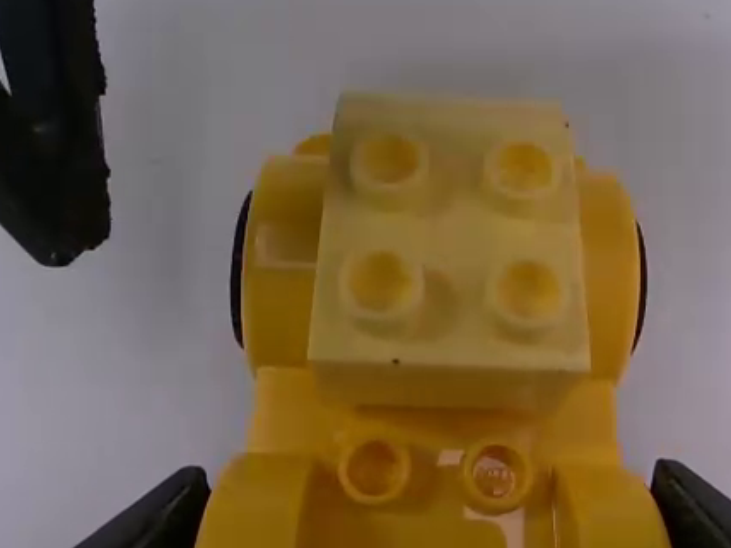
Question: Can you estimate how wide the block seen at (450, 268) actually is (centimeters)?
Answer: 3.2 cm

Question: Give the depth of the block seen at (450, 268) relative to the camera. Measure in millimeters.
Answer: 79 mm

